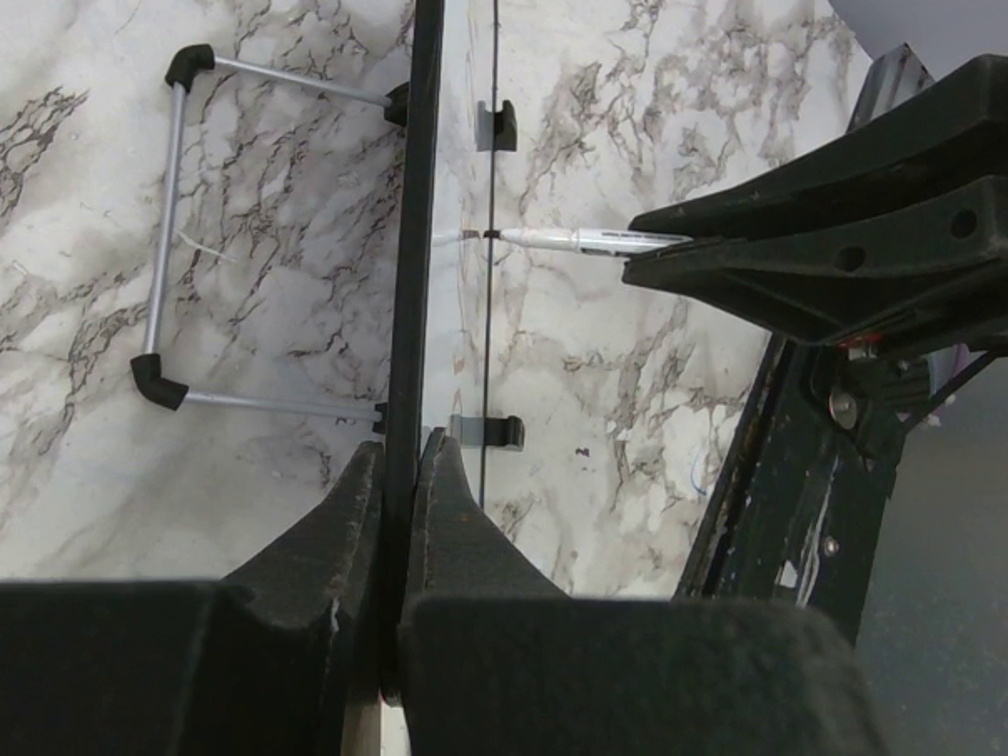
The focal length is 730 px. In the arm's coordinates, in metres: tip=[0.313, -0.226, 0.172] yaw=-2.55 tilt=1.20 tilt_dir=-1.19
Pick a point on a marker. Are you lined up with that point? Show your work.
Marker: pixel (581, 239)
Spot straight below the gripper: (228, 510)
Error right in the picture ≈ 0.101 m
Error up in the picture ≈ 0.096 m
Picture right, in the arm's axes = (cos(yaw), sin(yaw)) = (cos(-2.55), sin(-2.55)) = (-0.830, -0.558)
Picture up, in the arm's axes = (-sin(yaw), cos(yaw)) = (0.558, -0.830)
Move = error right × picture right + error up × picture up = 0.101 × (-0.830, -0.558) + 0.096 × (0.558, -0.830) = (-0.030, -0.136) m
Target = tip + move = (0.313, -0.226) + (-0.030, -0.136) = (0.283, -0.362) m
Distance to move = √((-0.030)² + (-0.136)²) = 0.139 m
Lined up (within 0.02 m)? 0.139 ≥ 0.02, so no
